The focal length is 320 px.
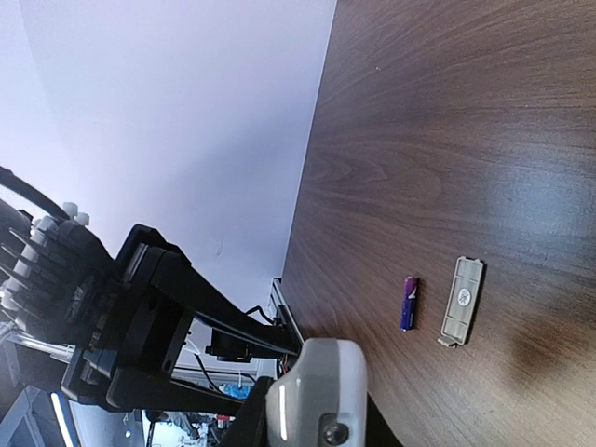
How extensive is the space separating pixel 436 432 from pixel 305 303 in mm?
339

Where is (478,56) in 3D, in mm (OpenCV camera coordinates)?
(133, -126, 192)

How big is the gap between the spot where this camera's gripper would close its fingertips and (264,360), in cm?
68.7

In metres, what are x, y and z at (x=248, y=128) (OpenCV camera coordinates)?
(-0.115, -0.196, 0.646)

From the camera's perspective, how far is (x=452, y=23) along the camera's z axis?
221mm

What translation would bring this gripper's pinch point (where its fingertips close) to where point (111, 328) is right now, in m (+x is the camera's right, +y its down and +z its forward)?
(-0.093, -0.004, 0.034)

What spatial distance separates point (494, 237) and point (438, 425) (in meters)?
0.137

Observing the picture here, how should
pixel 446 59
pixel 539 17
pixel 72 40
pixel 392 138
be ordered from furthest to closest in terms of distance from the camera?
pixel 72 40
pixel 392 138
pixel 446 59
pixel 539 17

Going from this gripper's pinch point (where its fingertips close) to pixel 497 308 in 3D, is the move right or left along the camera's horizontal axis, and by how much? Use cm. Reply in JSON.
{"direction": "right", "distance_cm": 11.4}

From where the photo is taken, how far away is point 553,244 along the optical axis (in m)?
0.128

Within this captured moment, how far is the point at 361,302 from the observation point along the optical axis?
0.326m

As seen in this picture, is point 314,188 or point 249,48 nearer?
point 314,188

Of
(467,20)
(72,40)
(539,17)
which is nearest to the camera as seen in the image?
(539,17)

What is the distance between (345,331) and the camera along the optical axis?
353 millimetres

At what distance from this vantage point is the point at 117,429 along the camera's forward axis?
3.282 meters

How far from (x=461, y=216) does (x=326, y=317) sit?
0.846 ft

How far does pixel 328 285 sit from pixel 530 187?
1.018 feet

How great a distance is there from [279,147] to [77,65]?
0.519 metres

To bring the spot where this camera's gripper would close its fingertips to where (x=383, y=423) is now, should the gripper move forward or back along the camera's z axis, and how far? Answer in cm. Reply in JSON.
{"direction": "back", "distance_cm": 2.8}

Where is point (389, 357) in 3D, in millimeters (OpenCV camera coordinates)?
(78, 121, 257)

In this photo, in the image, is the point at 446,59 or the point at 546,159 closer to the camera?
the point at 546,159

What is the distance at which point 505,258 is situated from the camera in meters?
0.160

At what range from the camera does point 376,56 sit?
371 mm

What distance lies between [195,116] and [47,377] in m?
0.844

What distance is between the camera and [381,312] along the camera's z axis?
11.22 inches

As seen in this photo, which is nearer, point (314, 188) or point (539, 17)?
point (539, 17)

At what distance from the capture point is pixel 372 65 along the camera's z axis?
0.376 metres
